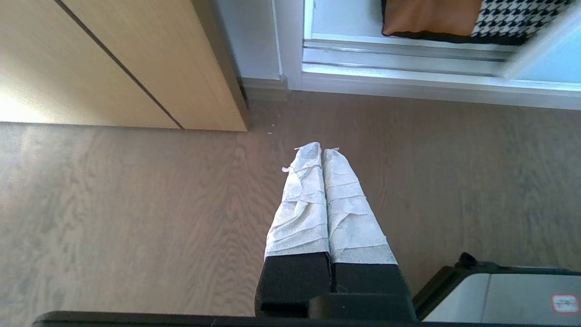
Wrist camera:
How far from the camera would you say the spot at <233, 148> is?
around 71.9 cm
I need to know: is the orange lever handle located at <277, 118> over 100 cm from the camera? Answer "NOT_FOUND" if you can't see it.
NOT_FOUND
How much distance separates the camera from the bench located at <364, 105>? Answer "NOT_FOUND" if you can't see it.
NOT_FOUND
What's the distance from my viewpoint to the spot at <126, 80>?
around 49.8 cm
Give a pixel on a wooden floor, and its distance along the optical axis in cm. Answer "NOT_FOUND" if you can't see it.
<135, 205>, 68.1 cm
